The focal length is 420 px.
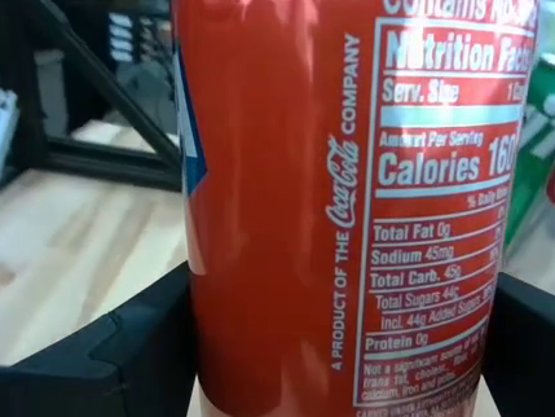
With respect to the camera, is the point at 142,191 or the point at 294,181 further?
the point at 142,191

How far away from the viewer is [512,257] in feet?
0.75

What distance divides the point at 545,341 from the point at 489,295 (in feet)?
0.04

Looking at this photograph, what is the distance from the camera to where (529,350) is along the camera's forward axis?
0.07m

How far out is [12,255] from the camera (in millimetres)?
450

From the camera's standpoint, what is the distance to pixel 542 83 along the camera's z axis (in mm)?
233

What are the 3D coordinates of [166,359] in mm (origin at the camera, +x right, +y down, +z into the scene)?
(-20, 27, 77)

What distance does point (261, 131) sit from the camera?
0.06 meters

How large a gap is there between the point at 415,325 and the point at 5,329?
0.41 meters

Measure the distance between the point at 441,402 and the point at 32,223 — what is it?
0.53m

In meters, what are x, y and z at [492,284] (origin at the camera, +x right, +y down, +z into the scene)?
(0.041, 0.014, 0.076)

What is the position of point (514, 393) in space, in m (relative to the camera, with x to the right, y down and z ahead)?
(0.047, 0.037, 0.080)

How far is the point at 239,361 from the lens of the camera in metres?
0.07

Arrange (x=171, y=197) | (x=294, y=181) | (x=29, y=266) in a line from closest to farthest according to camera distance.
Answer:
(x=294, y=181) → (x=29, y=266) → (x=171, y=197)

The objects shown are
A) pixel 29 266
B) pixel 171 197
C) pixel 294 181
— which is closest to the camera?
pixel 294 181

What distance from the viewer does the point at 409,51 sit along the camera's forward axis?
5.4 cm

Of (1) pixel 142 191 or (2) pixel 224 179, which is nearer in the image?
(2) pixel 224 179

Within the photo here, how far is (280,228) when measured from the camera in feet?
0.21

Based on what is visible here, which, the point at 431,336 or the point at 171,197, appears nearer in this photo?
the point at 431,336

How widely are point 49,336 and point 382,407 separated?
1.244 feet

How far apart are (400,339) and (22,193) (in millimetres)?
587

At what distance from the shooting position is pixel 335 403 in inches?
2.73

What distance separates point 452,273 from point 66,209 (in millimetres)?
546
